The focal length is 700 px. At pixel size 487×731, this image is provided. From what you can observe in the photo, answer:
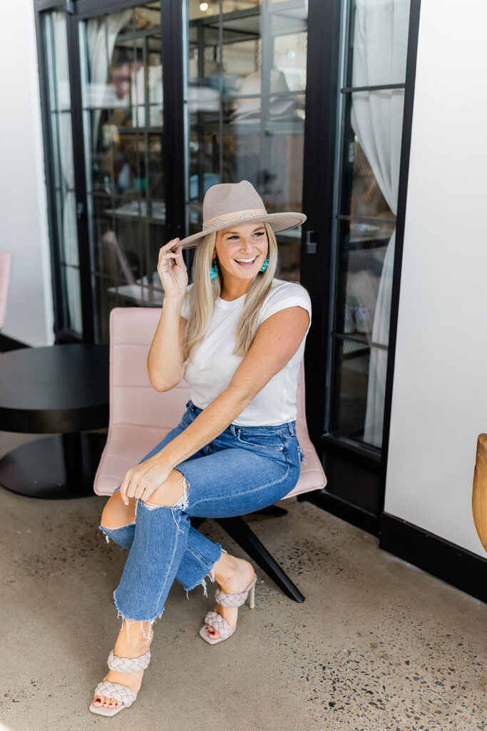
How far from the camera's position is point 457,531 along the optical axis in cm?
225

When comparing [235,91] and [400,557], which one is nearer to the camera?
[400,557]

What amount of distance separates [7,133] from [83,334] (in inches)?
57.4

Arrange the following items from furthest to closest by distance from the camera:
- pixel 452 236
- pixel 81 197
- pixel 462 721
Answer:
pixel 81 197, pixel 452 236, pixel 462 721

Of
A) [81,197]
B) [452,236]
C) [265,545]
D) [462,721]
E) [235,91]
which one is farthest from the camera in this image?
[81,197]

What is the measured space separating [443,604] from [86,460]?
166 centimetres

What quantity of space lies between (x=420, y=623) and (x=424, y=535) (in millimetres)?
314

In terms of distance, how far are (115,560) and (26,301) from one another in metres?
2.81

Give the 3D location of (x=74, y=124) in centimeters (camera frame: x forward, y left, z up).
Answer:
(409, 98, 140)

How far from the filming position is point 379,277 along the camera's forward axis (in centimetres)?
250

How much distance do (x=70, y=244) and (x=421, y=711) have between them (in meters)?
3.52

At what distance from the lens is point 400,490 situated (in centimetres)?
242

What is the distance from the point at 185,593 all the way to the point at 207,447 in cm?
55

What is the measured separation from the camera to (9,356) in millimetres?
3195

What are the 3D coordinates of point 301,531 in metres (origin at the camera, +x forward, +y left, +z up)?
(2.64, -0.22, -0.62)

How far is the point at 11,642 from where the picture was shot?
2021 mm

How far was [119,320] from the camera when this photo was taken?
2508 millimetres

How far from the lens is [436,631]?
2.08 m

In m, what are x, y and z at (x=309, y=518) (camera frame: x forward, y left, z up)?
(2.74, -0.26, -0.60)

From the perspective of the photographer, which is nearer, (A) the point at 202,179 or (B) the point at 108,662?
(B) the point at 108,662

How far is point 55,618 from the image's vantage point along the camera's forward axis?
2129 millimetres

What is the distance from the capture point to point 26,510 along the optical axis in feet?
9.16

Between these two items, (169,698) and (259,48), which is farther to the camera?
(259,48)
